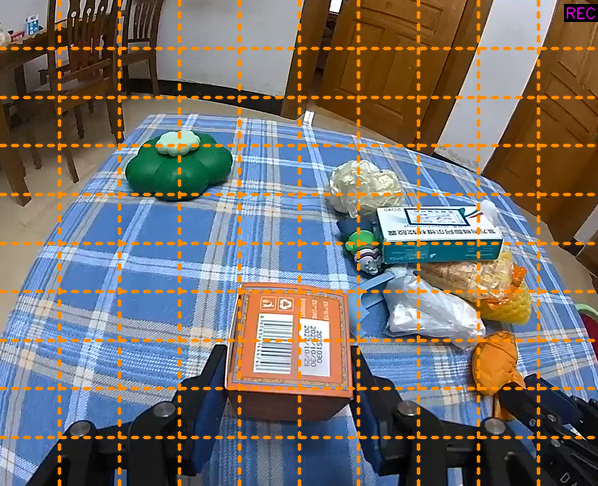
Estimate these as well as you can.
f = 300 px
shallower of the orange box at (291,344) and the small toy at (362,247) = orange box
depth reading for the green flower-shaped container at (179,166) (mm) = 225
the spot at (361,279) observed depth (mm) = 210
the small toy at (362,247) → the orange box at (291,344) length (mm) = 126
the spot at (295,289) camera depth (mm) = 113
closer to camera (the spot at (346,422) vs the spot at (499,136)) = spot at (346,422)
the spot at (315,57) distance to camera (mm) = 1671
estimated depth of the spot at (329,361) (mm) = 95
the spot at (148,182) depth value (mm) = 221
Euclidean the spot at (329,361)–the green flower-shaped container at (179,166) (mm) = 198
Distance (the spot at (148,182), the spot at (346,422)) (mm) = 227
